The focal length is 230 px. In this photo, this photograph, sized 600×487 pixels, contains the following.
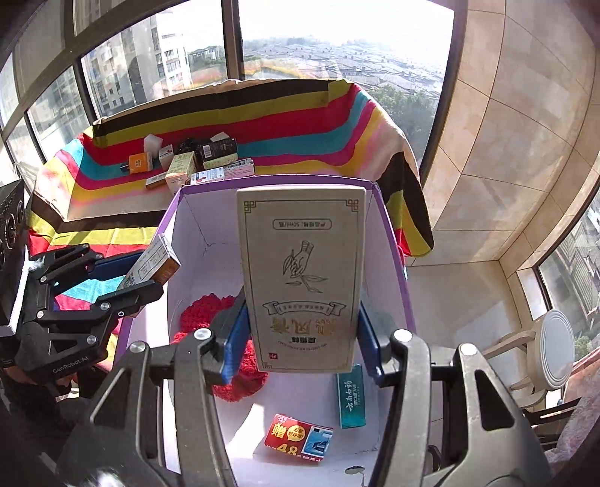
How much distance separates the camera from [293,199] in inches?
3.40

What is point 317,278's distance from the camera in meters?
0.093

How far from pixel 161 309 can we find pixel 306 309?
222mm

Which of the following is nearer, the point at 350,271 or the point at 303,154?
the point at 350,271

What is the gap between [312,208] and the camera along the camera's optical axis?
8.6 cm

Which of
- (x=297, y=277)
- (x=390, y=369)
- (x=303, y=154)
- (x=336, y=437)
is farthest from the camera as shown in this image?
(x=303, y=154)

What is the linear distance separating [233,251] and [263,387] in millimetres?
201

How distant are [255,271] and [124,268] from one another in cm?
15.4

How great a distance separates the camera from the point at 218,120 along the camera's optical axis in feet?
1.690

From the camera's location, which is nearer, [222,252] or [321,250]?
[321,250]

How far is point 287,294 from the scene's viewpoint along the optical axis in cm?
9.6

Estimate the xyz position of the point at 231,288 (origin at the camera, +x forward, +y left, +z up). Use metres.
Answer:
(0.306, 0.091, -0.056)

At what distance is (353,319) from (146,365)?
0.285 ft

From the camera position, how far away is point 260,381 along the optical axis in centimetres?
21.1

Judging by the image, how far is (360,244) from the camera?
0.088m

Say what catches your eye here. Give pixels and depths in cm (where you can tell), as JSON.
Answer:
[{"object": "teal carton", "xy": [351, 397]}, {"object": "tall beige carton", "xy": [302, 277], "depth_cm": 9.4}, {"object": "red-and-blue packet", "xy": [297, 438]}, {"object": "white chair", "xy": [543, 352]}, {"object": "red fuzzy cloth", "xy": [204, 311], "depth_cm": 26.5}, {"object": "tiled wall", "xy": [506, 131]}]

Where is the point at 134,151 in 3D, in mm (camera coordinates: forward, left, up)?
(551, 520, 308)

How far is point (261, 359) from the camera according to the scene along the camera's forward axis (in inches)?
4.20
